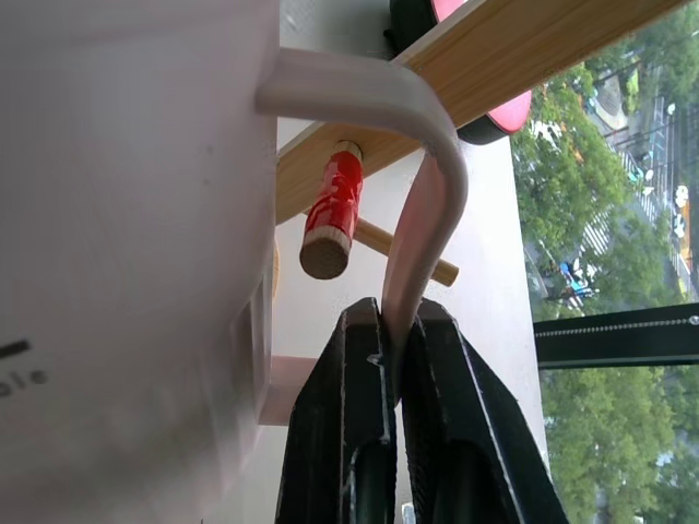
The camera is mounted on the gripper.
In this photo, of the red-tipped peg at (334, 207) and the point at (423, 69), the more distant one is the point at (423, 69).
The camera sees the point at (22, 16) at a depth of 7.3 centimetres.
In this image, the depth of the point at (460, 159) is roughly 6.1 centimetres.
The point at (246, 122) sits 7.8 centimetres from the camera.
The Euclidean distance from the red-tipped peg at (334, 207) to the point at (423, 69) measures 5.3 centimetres.
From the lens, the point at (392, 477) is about 6.2 centimetres away.
